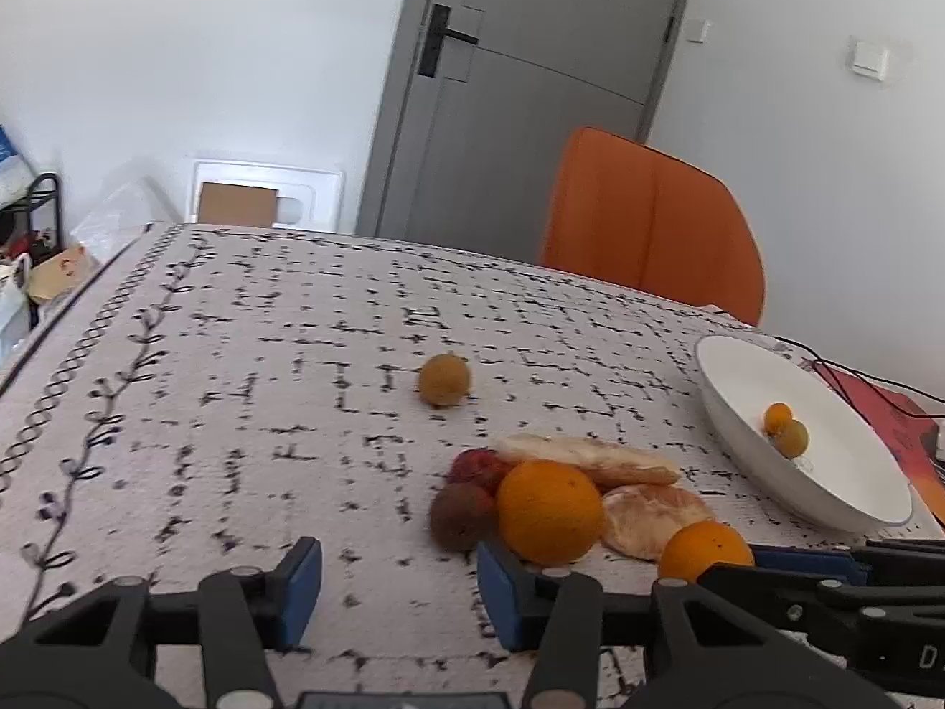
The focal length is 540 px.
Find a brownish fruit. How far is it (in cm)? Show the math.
Location: (461, 518)
Edges: (462, 483), (462, 551)
Size in pixels = 551 - 483 = 68 px
Real size ≈ 2.6 cm
Distance = focal length × real size / size in pixels = 540 × 2.6 / 68 = 20.6 cm
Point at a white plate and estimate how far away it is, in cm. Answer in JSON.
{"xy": [847, 482], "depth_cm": 29.6}
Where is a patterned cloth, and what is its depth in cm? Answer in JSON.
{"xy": [218, 401], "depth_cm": 23.4}
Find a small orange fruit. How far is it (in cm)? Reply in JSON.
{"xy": [549, 505], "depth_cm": 18.3}
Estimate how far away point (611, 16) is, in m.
1.231
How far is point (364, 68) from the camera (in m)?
1.311
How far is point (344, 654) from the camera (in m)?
0.154
